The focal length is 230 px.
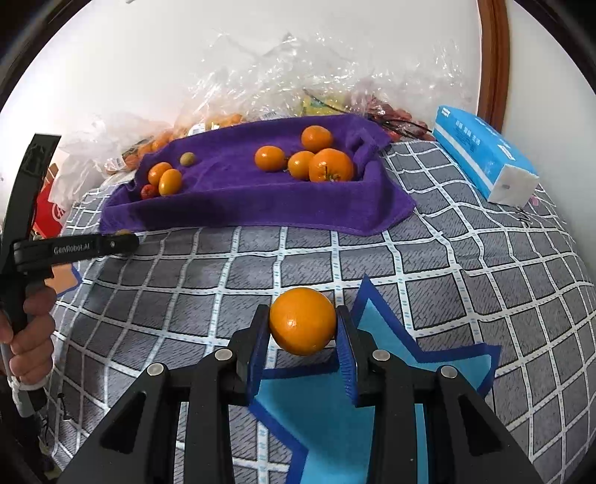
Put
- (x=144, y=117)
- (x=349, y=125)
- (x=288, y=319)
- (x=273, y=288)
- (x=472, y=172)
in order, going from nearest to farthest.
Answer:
(x=288, y=319)
(x=273, y=288)
(x=472, y=172)
(x=349, y=125)
(x=144, y=117)

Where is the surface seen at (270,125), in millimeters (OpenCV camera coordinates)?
(-50, -200, 319)

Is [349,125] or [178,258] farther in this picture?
[349,125]

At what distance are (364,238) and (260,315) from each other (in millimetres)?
111

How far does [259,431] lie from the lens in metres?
0.092

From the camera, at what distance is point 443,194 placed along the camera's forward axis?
19.9 cm

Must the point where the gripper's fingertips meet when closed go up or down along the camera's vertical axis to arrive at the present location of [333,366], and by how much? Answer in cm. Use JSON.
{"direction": "down", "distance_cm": 2.6}

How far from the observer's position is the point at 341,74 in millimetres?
301

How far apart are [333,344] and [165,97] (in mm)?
623

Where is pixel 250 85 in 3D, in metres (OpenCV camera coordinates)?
(-0.098, -0.322, 0.348)

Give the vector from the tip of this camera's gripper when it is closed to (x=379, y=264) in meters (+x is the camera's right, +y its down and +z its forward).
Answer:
(0.053, -0.029, 0.024)

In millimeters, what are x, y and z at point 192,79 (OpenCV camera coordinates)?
(-250, -398, 367)

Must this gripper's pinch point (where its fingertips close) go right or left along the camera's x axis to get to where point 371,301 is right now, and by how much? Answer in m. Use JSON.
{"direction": "right", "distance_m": 0.044}

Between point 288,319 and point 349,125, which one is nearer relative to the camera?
point 288,319

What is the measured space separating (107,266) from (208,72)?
0.393 meters

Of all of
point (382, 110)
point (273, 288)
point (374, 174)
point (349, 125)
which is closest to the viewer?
point (273, 288)

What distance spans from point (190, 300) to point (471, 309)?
200mm

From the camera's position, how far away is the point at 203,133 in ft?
1.098

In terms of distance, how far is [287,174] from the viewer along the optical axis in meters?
0.254

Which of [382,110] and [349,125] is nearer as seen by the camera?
[349,125]

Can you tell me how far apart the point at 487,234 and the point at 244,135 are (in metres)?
0.356

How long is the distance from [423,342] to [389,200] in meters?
0.122

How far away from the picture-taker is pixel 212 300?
0.515 ft

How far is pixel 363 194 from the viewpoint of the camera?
17.2cm

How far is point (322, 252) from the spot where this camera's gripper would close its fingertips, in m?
0.059

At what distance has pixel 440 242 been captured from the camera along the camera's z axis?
15.4 centimetres

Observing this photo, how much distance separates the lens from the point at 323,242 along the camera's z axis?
181 mm
